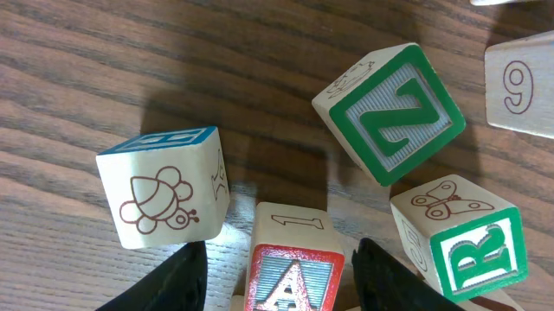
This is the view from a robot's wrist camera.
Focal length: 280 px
**Question:** Of the surface at (334, 202) and the surface at (438, 117), which lies nearer to the camera?
[1] the surface at (438, 117) [2] the surface at (334, 202)
**Answer:** [1]

**Question:** Can you tell me which is farther away, the surface at (147, 179) or the surface at (112, 65)?
[1] the surface at (112, 65) [2] the surface at (147, 179)
**Answer:** [1]

**Question:** distance camera the surface at (74, 202)
[1] 226 mm [2] 111 mm
**Answer:** [2]

